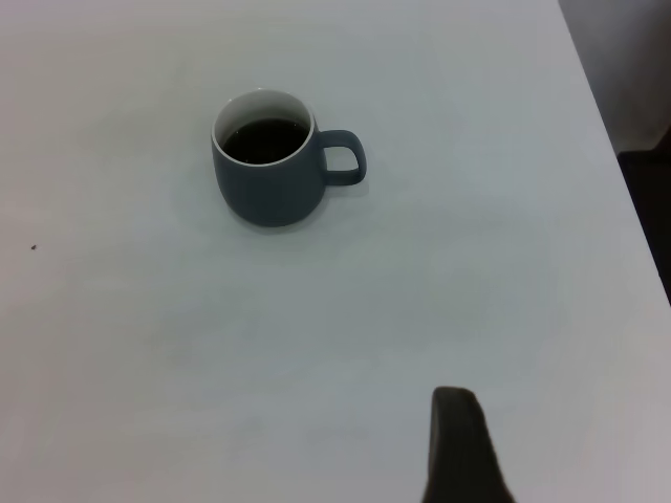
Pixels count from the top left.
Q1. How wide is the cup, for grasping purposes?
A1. ~100 mm

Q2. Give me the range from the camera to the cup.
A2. ~530 mm

